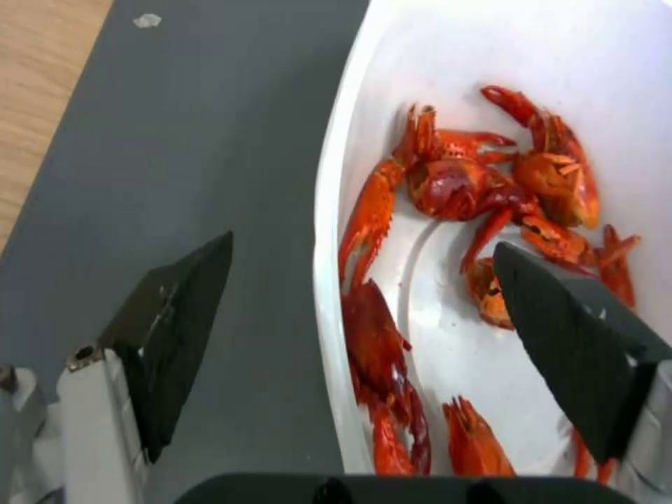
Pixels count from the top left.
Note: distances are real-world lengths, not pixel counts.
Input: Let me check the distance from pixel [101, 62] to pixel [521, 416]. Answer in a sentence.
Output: Measured point to point, pixel [101, 62] and pixel [521, 416] are 28.4 centimetres apart.
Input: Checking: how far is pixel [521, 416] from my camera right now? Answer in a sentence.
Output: Pixel [521, 416] is at a depth of 18.9 centimetres.
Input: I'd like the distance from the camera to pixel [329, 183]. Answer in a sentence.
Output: Measured from the camera, pixel [329, 183] is 10.3 centimetres away.
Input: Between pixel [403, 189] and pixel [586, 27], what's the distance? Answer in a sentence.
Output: The distance separating pixel [403, 189] and pixel [586, 27] is roughly 10.5 centimetres.
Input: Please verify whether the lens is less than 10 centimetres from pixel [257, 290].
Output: no
